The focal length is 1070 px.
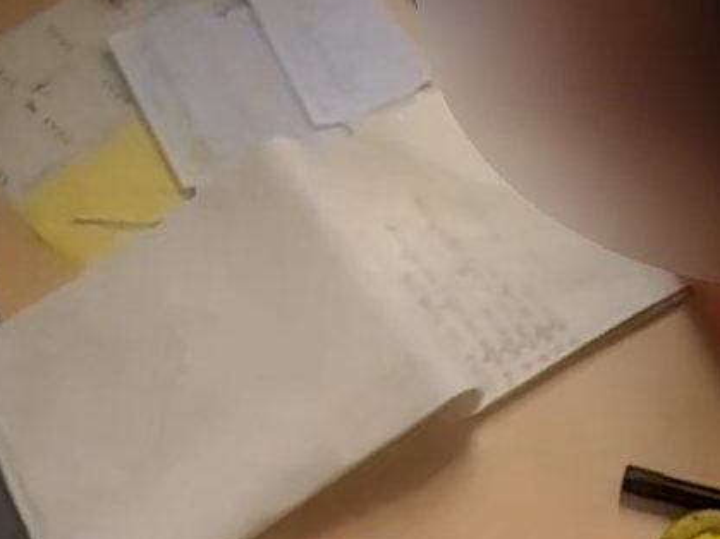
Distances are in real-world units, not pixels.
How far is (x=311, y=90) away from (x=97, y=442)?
28.2cm

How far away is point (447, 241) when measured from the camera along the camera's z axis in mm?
675

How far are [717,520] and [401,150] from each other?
0.311 metres

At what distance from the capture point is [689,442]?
0.592m

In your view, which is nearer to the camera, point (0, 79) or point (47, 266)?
point (47, 266)

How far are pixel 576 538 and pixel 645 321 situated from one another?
0.463ft

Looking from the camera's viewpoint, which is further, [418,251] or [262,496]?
[418,251]

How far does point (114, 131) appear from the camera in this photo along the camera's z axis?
2.464ft

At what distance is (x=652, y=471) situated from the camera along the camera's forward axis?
58.4 centimetres

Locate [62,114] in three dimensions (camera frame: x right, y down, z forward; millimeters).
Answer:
(-209, -109, 766)

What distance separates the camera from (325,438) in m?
0.582

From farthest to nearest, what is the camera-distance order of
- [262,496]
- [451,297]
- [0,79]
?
[0,79], [451,297], [262,496]

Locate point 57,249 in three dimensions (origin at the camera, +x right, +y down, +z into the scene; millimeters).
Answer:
(-193, -13, 696)

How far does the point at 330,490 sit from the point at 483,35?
35.3 cm

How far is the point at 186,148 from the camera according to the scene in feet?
2.396

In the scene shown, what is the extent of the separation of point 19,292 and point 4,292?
0.011 m

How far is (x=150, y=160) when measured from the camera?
0.730 meters

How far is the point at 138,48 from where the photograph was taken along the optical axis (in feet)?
2.575

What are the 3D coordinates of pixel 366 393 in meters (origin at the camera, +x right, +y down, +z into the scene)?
(0.004, 0.068, 0.585)

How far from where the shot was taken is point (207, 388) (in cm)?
60.9

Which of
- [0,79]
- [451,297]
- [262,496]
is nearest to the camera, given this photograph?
[262,496]

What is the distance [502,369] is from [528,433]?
0.043 m
